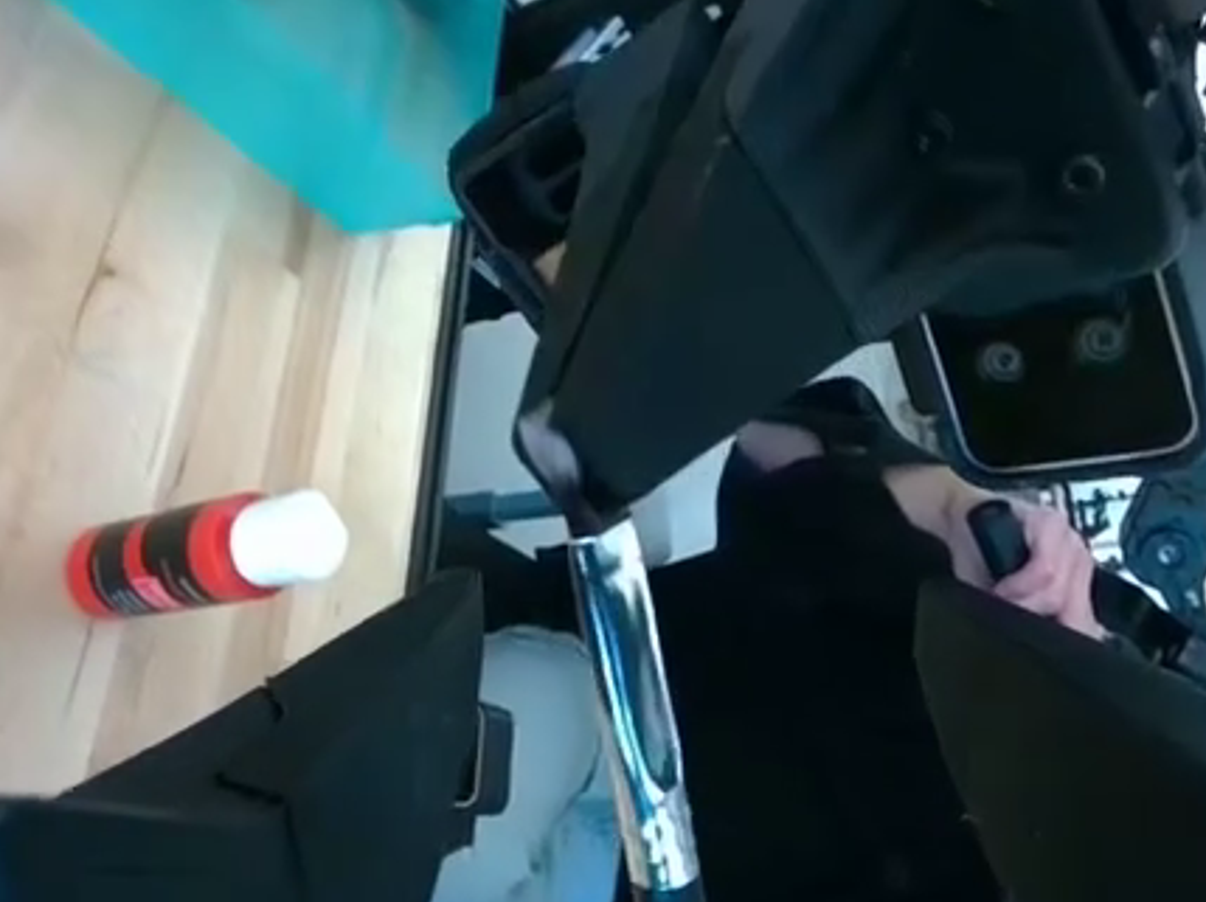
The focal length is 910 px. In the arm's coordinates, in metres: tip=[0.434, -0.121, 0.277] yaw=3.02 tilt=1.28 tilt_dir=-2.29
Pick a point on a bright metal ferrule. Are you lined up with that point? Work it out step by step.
Bright metal ferrule: at (628, 698)
Spot straight below the gripper: left of the image
Offset right in the image ≈ -0.008 m (measured in the arm's xy plane; from this camera angle, the point appears right of the landing spot)
Offset up in the image ≈ -0.012 m
Image right, in the arm's axes = (cos(yaw), sin(yaw)) = (cos(3.02), sin(3.02)) = (-0.993, 0.121)
Image up, in the arm's axes = (-sin(yaw), cos(yaw)) = (-0.121, -0.993)
Move = offset right · image right + offset up · image up = -0.008 · (-0.993, 0.121) + (-0.012) · (-0.121, -0.993) = (0.009, 0.011) m
New position = tip + move = (0.434, -0.121) + (0.009, 0.011) = (0.443, -0.110) m
Distance to move = √(0.009² + 0.011²) = 0.014 m
Lined up (within 0.02 m)? 0.014 < 0.02, so yes
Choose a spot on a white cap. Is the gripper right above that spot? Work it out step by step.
White cap: at (293, 540)
Spot straight below the gripper: left of the image
Offset right in the image ≈ 0.069 m
Offset up in the image ≈ 0.078 m
Image right, in the arm's axes = (cos(yaw), sin(yaw)) = (cos(3.02), sin(3.02)) = (-0.993, 0.121)
Image up, in the arm's axes = (-sin(yaw), cos(yaw)) = (-0.121, -0.993)
Move = offset right · image right + offset up · image up = 0.069 · (-0.993, 0.121) + 0.078 · (-0.121, -0.993) = (-0.078, -0.069) m
New position = tip + move = (0.434, -0.121) + (-0.078, -0.069) = (0.356, -0.190) m
Distance to move = √((-0.078)² + (-0.069)²) = 0.104 m
Lined up (within 0.02 m)? 0.104 ≥ 0.02, so no
